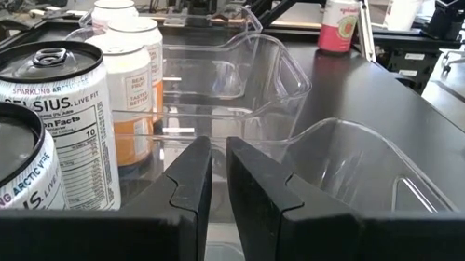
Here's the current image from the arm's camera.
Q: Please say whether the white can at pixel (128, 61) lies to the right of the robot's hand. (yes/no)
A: No
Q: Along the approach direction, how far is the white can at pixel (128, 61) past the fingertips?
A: 0.149 m
